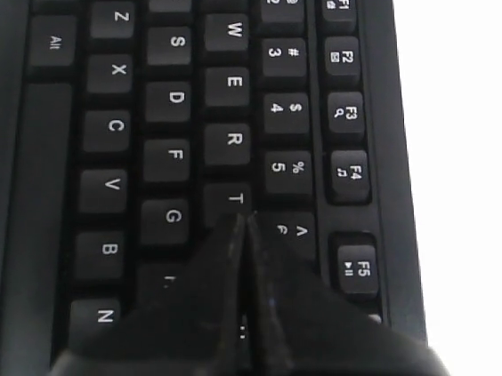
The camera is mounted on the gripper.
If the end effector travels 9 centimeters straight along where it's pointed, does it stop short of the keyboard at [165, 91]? No.
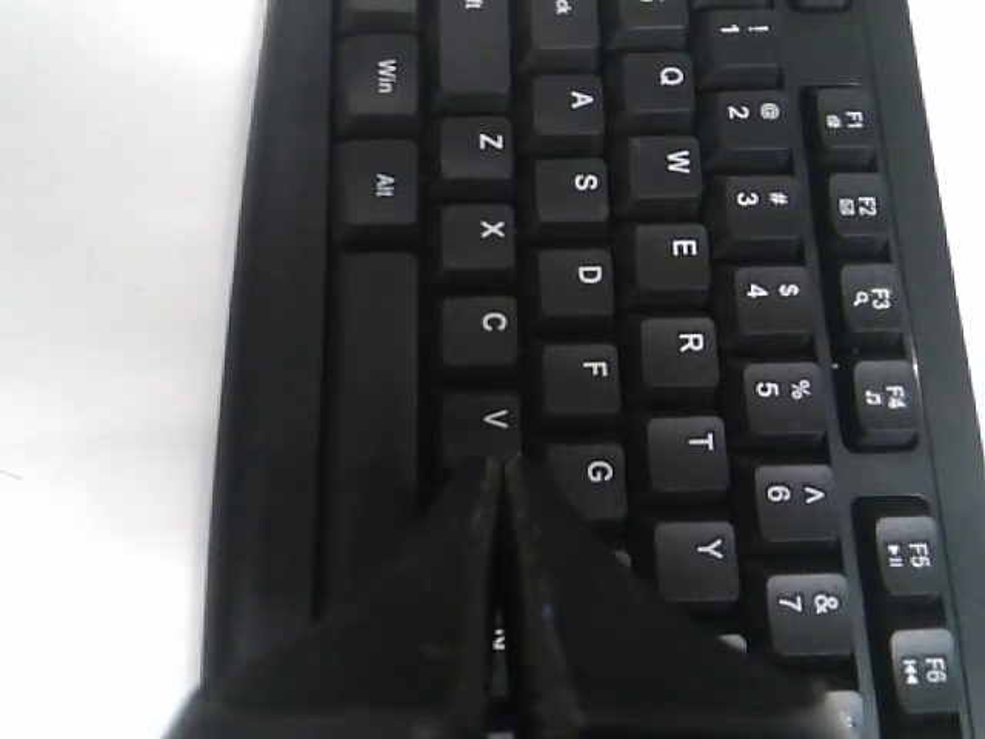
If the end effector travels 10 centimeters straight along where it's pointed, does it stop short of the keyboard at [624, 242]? No.
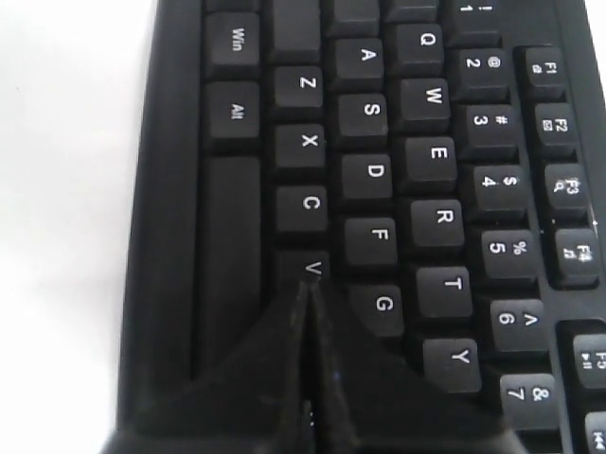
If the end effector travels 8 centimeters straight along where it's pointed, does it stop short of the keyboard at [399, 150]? No.
